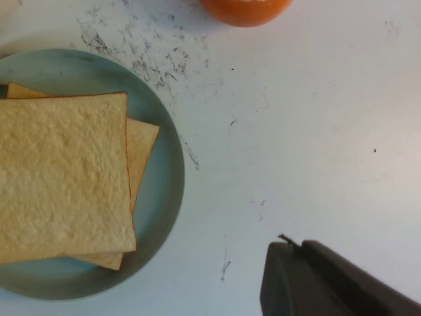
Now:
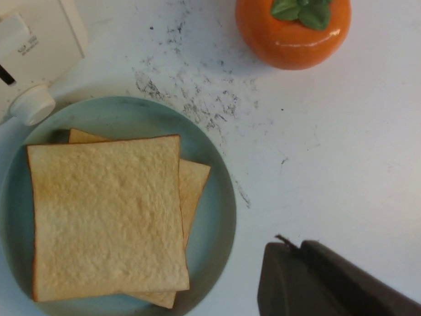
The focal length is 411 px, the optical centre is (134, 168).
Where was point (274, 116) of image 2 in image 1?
[225, 76]
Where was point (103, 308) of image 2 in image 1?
[47, 272]
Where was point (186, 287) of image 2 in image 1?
[133, 248]
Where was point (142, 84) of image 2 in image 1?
[88, 37]
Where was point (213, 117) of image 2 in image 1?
[163, 75]
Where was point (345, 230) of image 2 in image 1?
[289, 190]
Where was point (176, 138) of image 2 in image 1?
[123, 95]
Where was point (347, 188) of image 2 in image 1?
[292, 149]
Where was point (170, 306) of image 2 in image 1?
[117, 267]
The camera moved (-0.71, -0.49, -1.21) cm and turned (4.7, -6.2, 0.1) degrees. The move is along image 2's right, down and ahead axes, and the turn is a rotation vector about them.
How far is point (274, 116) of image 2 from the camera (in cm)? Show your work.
In image 1: (225, 76)
Lens distortion: small
Corrected for the turn = (225, 76) rotated by (-4.7, 6.2, -0.1) degrees = (271, 108)
Shift in y = 108 - 116 = -8 px, too small to triangulate
Depth: about 36.5 cm
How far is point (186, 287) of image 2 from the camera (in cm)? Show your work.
In image 1: (133, 248)
Lens distortion: small
Corrected for the turn = (133, 248) rotated by (-4.7, 6.2, -0.1) degrees = (178, 284)
Shift in x = 178 - 186 = -8 px, too small to triangulate
Depth: about 27.8 cm
